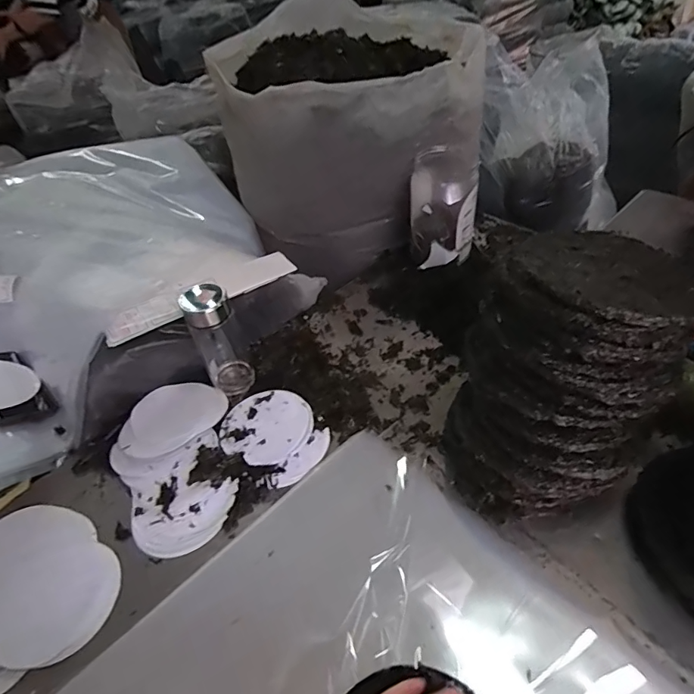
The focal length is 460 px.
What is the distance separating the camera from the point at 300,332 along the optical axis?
83.0cm

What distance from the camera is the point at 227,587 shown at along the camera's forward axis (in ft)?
1.677

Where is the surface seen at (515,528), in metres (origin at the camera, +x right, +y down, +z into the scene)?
(0.200, 0.215, 0.541)

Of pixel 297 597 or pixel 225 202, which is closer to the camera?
pixel 297 597

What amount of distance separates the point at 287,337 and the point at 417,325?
235 millimetres

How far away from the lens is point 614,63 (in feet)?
5.888

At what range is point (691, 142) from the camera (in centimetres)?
150.7

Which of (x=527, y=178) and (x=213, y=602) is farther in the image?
(x=527, y=178)

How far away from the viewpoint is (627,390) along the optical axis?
447mm

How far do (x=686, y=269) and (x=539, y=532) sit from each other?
342 mm

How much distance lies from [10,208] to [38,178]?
14.8cm

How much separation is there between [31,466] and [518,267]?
0.646 metres

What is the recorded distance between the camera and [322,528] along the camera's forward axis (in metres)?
0.553

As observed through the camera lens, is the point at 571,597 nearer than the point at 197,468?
Yes

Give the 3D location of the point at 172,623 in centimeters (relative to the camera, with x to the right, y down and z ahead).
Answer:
(-18.3, 29.0, 49.4)

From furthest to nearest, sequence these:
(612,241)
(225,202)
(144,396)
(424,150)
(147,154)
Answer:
1. (147,154)
2. (225,202)
3. (424,150)
4. (144,396)
5. (612,241)

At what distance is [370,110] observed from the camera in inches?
31.28

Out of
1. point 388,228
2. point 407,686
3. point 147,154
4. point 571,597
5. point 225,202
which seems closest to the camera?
point 407,686

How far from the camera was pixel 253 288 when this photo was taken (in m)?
0.752

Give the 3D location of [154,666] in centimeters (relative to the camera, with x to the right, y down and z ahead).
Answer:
(-19.3, 32.0, 47.2)

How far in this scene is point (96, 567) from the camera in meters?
0.554

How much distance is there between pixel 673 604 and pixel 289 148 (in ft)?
2.930

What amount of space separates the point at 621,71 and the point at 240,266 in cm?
187.6
